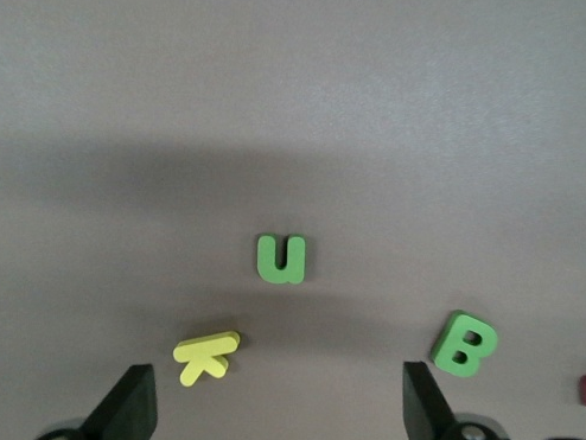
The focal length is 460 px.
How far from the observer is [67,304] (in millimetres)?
242

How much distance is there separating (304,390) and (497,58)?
0.19m

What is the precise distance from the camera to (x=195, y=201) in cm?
22.9

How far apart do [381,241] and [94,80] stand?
16.0 centimetres

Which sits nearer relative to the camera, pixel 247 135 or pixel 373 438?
pixel 247 135

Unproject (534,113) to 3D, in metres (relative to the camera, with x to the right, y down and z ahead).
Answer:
(0.116, -0.051, 0.213)

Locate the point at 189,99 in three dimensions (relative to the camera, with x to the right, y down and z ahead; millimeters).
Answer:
(-50, -58, 221)

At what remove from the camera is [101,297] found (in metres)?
0.24

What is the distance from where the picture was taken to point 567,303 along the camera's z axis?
0.23 metres

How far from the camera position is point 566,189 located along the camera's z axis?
0.22 m

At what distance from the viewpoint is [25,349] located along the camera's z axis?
0.814 ft

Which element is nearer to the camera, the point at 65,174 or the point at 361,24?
the point at 361,24

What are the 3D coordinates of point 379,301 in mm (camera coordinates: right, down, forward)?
(44, 41, 233)

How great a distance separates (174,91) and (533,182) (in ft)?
0.59

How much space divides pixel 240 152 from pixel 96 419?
13.6 centimetres

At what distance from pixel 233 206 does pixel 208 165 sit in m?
0.02

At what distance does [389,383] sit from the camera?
24.0 cm

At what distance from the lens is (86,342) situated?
24.5 cm

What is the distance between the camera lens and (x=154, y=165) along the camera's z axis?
227 millimetres

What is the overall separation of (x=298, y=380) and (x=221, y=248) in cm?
8.0

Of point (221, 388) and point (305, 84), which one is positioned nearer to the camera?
point (305, 84)
